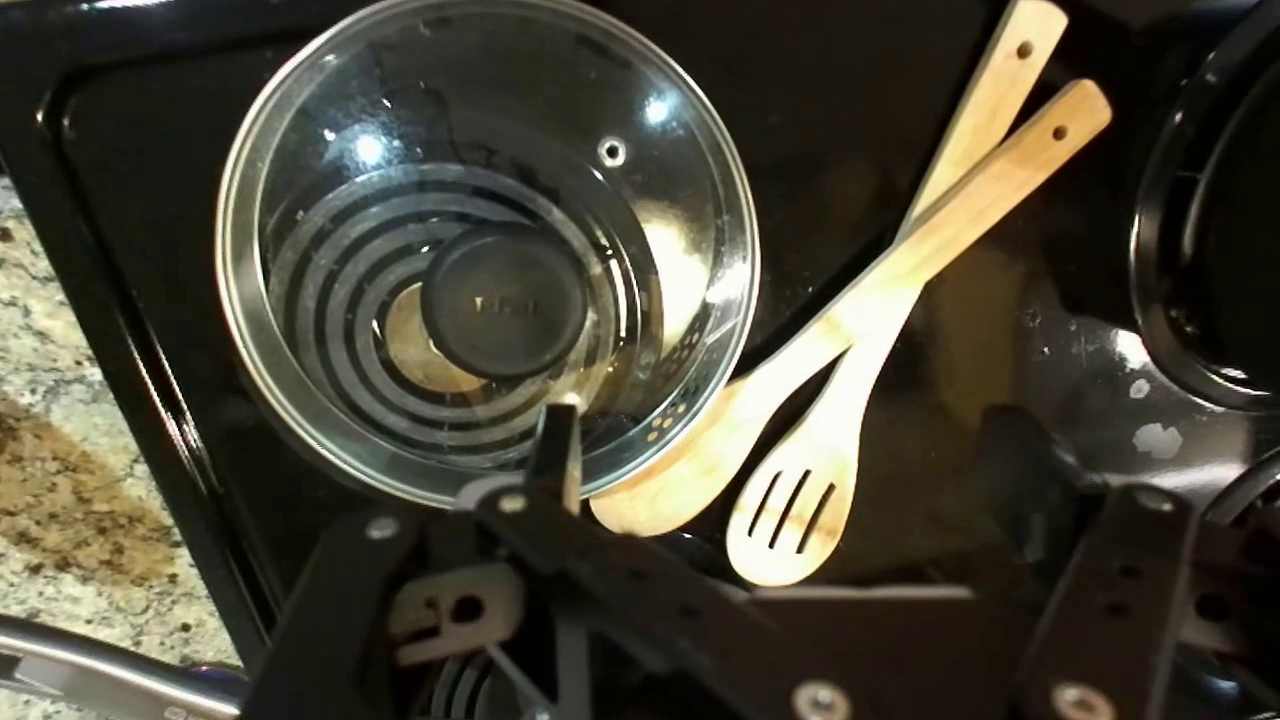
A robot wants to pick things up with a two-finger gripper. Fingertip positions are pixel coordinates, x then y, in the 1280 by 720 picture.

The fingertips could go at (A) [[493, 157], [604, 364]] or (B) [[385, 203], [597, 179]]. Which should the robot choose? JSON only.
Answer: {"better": "A", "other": "slips"}

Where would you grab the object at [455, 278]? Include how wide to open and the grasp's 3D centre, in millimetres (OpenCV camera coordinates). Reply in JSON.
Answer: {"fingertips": [[399, 264], [616, 303]], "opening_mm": 78, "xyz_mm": [-48, -28, 265]}

